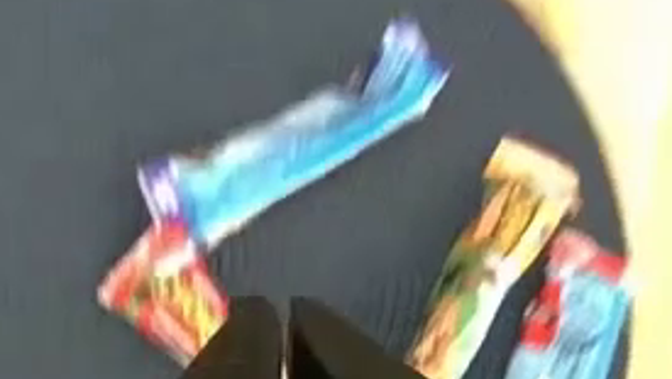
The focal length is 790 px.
Measured from the camera, pixel x=162, y=294 is two hundred ninety-one millimetres away.
From the viewpoint of this photo, pixel x=416, y=13 is three hundred fifty-seven millimetres away.
By my estimate, pixel x=360, y=377 is eighty millimetres from the camera.
